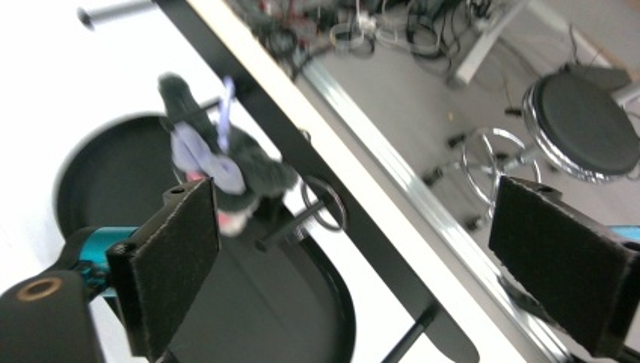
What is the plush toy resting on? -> the round black tray
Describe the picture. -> A wrist camera view shows two dark gripper pads above a white table with a dark plush toy on a round black tray, with a round stool and tangled cables on the floor beyond.
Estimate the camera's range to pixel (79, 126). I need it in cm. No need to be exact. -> I'd say 31 centimeters.
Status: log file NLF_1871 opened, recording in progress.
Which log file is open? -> NLF_1871
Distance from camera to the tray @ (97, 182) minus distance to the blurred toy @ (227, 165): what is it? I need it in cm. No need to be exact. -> Depth difference is 11 centimeters.
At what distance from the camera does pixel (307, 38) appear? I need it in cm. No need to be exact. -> 131 centimeters or so.
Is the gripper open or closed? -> The gripper is open.
